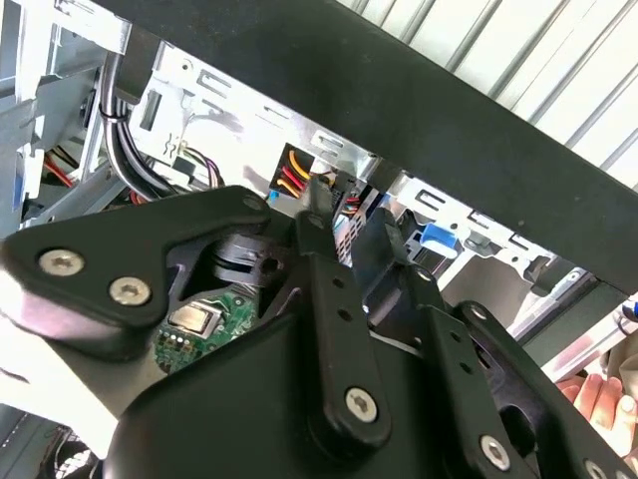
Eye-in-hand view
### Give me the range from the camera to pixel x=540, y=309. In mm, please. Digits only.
185

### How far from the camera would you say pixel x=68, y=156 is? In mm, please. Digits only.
301

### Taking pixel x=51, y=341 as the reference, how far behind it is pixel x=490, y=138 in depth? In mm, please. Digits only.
72

